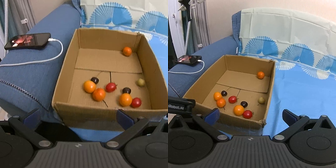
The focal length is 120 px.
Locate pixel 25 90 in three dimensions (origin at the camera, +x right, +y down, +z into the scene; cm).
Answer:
(-13.6, 1.5, 24.5)

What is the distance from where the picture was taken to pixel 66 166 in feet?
0.14

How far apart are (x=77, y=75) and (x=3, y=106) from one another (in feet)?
0.89

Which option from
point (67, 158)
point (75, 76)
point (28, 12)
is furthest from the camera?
point (28, 12)

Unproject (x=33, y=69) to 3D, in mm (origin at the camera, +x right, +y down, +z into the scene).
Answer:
(-132, -37, 279)

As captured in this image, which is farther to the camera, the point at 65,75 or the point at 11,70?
the point at 65,75

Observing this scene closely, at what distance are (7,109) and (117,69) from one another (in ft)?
1.30

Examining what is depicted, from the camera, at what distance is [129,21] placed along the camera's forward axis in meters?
0.61

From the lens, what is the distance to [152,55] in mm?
331

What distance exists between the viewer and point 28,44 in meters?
0.31

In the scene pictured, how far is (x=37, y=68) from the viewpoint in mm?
287

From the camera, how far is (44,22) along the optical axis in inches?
17.43

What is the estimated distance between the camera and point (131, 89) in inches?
14.50

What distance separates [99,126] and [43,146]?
25.8 cm

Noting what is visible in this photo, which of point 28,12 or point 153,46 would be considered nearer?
point 153,46

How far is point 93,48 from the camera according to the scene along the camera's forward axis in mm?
501

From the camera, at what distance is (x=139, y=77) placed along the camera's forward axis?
1.296 feet

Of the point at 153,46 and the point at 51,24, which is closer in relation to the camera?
the point at 51,24

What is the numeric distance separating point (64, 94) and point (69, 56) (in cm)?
12.2

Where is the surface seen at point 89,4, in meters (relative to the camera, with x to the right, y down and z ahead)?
(0.038, -0.479, 0.578)

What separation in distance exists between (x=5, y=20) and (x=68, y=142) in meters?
0.77

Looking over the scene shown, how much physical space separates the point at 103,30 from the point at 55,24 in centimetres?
19.9

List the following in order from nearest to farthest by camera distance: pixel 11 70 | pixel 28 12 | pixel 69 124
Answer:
1. pixel 11 70
2. pixel 69 124
3. pixel 28 12
